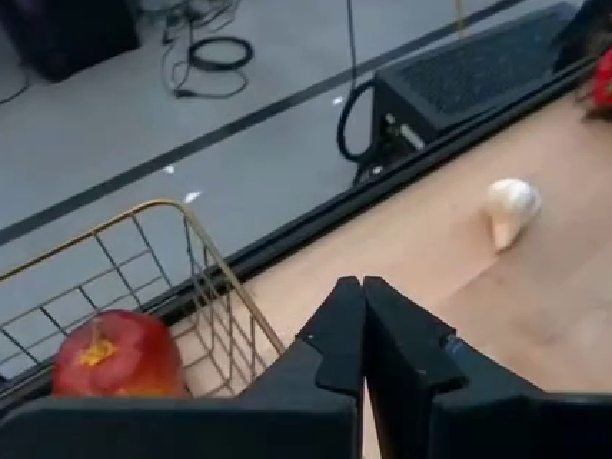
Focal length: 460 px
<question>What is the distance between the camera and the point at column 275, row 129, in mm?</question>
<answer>Its depth is about 1820 mm.</answer>
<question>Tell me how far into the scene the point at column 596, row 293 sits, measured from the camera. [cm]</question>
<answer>Somewhere near 37.7 cm.</answer>
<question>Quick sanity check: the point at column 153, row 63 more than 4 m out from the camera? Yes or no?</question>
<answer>No.</answer>
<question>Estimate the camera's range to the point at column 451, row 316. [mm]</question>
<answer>373 mm or so.</answer>
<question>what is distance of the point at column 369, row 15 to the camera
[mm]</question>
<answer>Approximately 2321 mm.</answer>
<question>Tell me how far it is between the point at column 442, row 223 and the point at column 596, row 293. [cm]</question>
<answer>Looks like 13.9 cm.</answer>
